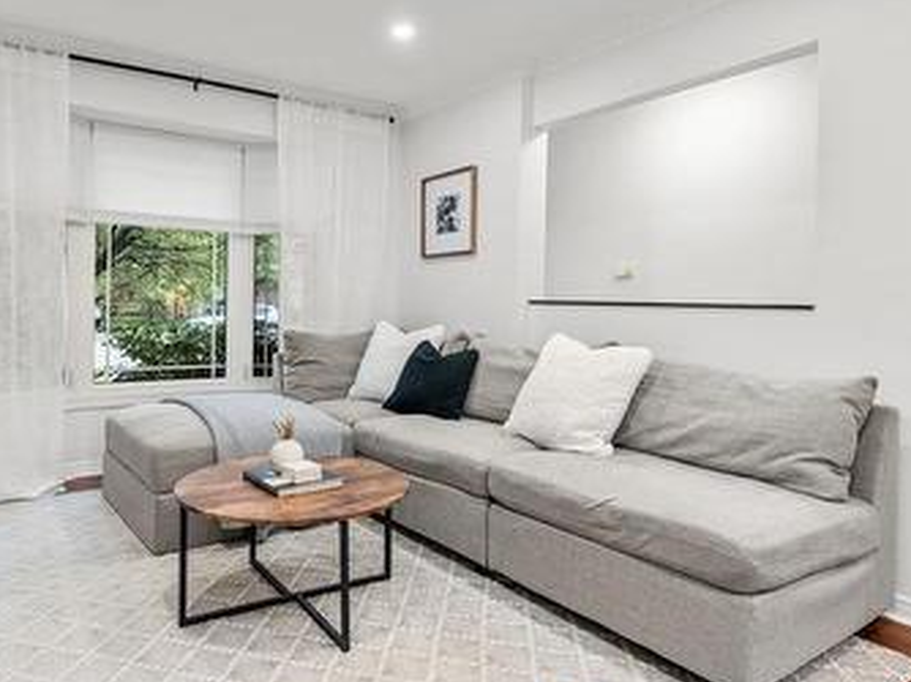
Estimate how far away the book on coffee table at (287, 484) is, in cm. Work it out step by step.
Edges: (243, 474), (342, 484)
Physical size ≈ 33.9 cm
Size in pixels = sqrt((342 - 243)^2 + (484 - 474)^2) = 100 px
Focal length ≈ 630 px
Depth = focal length * physical size / size in pixels = 630 * 33.9 / 100 = 213.6 cm
